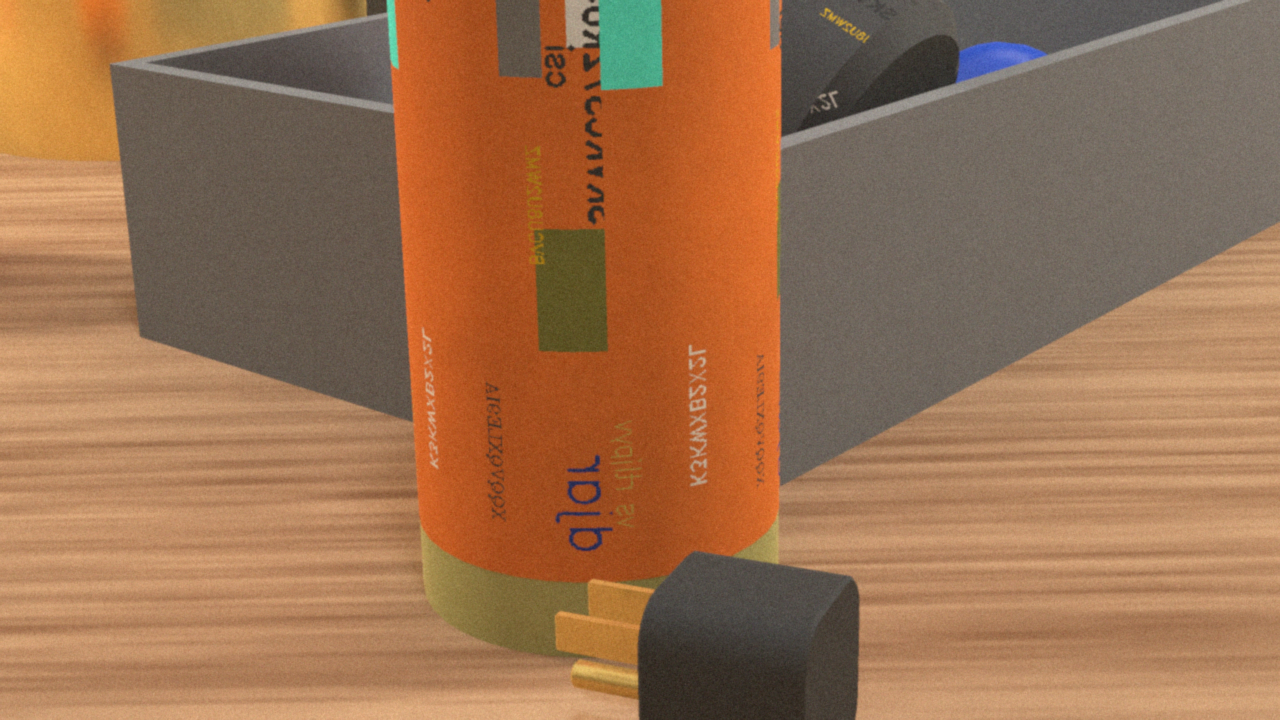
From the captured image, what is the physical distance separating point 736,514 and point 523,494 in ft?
0.13

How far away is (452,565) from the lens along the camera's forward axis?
356 mm

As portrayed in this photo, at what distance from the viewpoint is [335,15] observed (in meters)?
0.76

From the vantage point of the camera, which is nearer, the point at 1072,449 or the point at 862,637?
the point at 862,637

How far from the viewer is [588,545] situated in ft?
1.12

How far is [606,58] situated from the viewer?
313mm

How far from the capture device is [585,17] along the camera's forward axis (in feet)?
1.02

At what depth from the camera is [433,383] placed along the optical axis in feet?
1.14

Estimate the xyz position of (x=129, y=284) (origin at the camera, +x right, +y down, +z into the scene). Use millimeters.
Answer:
(-152, -22, 575)

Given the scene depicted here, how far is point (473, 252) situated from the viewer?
32.9 centimetres

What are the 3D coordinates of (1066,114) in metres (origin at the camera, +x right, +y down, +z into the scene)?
(0.108, -0.062, 0.489)

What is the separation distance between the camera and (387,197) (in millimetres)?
446

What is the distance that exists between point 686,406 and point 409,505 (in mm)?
100

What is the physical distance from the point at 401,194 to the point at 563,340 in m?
0.04

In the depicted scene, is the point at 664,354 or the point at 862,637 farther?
the point at 862,637

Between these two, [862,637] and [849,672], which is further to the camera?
[862,637]

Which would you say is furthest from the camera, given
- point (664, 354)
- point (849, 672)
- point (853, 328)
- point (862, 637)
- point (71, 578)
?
point (853, 328)

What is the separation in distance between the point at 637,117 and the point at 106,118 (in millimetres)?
454

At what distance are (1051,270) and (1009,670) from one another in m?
0.18

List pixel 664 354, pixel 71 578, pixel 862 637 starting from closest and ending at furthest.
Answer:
pixel 664 354
pixel 862 637
pixel 71 578

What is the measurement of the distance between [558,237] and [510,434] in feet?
0.12

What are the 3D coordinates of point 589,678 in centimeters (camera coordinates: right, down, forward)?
(-0.8, 5.2, 31.8)

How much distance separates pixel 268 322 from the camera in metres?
0.49
